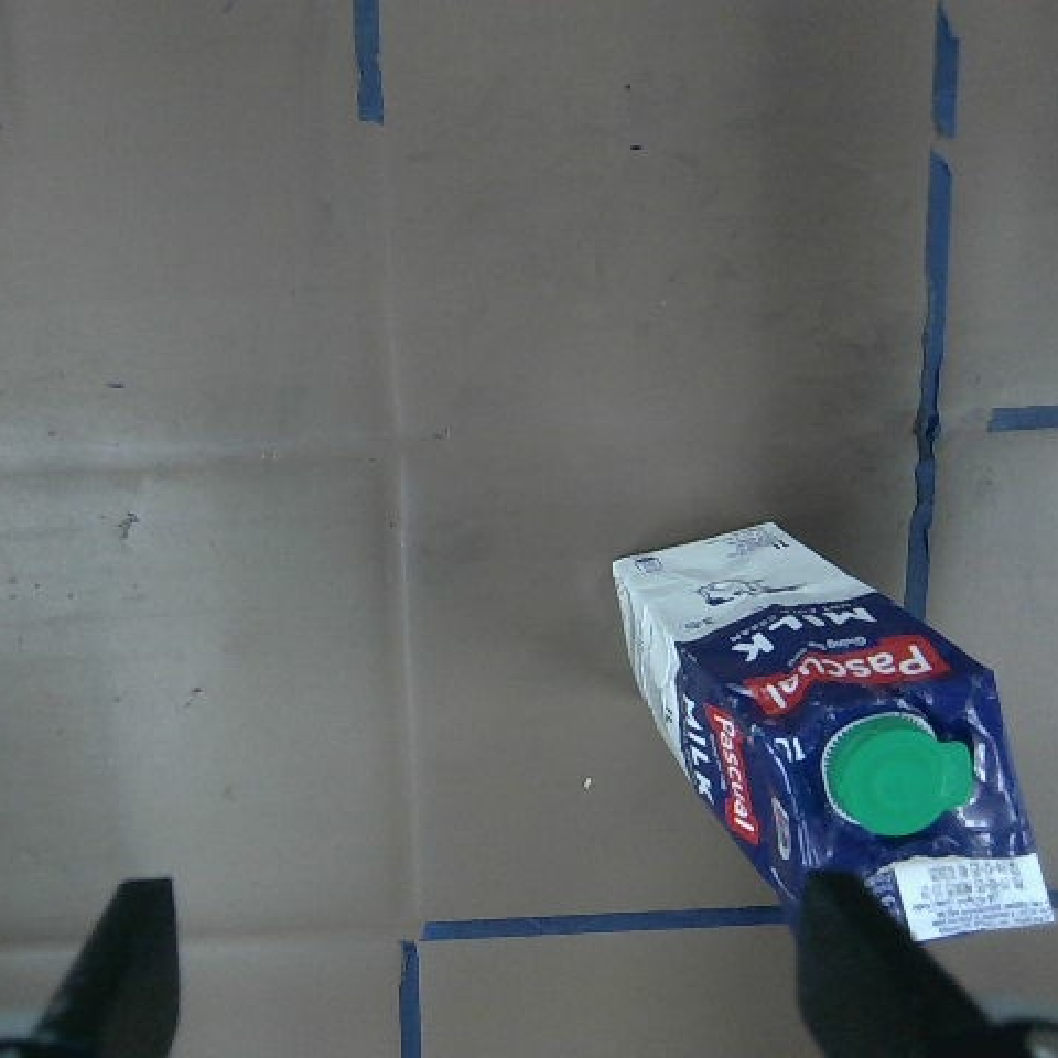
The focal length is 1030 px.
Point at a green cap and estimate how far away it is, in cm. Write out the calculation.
Location: (889, 772)
Edges: (832, 741), (954, 808)
Size in the image = √((954 − 832)² + (808 − 741)²) = 139 px
True size ≈ 3.6 cm
Distance from the camera = focal length × true size ÷ size in the image = 1030 × 3.6 ÷ 139 = 26.7 cm
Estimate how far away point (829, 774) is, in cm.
28.3
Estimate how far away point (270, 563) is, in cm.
46.1
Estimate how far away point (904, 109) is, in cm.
42.5
